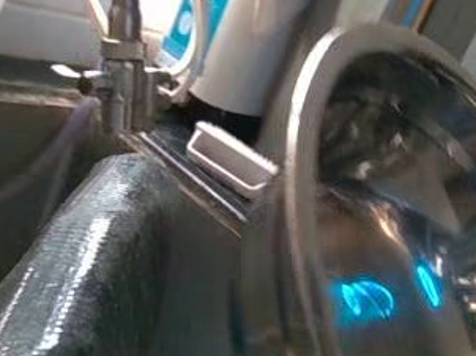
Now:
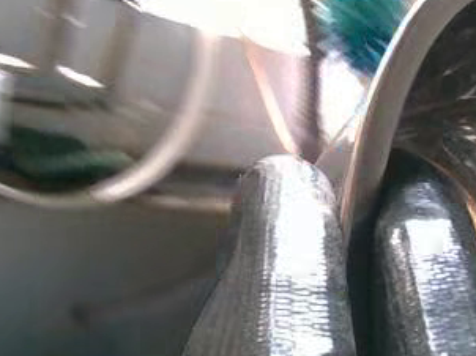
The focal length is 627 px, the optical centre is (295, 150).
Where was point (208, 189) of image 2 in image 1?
[22, 84]
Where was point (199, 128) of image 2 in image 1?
[1, 11]
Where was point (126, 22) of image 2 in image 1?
out of view
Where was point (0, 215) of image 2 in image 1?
out of view
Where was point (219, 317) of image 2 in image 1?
on the gripper
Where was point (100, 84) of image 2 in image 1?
out of view
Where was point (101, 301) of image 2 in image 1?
out of view
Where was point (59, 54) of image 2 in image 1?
out of view
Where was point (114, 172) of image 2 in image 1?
out of view
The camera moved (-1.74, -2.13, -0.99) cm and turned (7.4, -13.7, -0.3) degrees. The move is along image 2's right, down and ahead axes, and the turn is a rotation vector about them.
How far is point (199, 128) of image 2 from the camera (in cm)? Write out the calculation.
In image 1: (1, 11)
Lens distortion: small
Without the rotation = (1, 11) rotated by (-7.4, 13.7, 0.3) degrees = (173, 101)
Shift in y = 101 - 128 = -27 px
Pixels from centre = 101 - 150 = -49 px
Depth = (focal length * move down - pixels from centre * move ahead) / shift = (627 * (-2.13) - (-49) * (-0.99)) / (-27) = (-1335.51 - 48.51) / (-27) = -1384.02 / (-27) = 51.3 cm
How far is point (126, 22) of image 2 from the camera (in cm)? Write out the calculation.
In image 1: out of view, so can't triangulate
Depth by eye ≈ 45.8 cm
